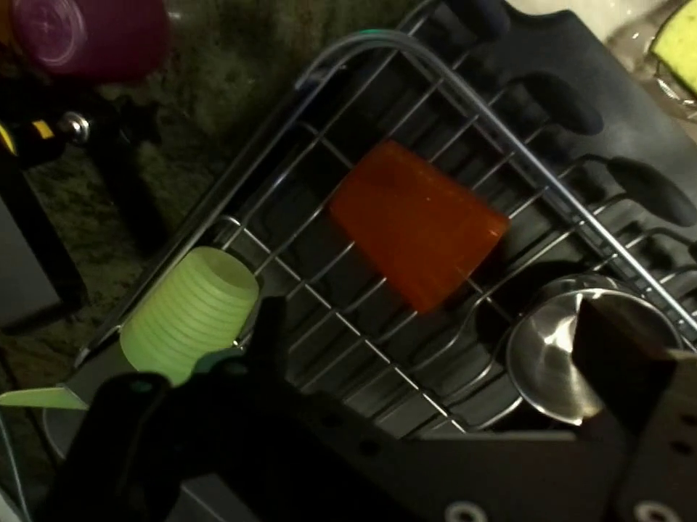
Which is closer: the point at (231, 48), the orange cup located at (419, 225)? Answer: The orange cup located at (419, 225)
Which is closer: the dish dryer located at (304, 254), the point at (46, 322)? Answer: The point at (46, 322)
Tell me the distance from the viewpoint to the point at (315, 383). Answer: About 44.4cm
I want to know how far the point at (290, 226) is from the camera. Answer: About 39.2cm
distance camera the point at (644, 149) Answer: About 33.5cm
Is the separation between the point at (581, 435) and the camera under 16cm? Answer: No
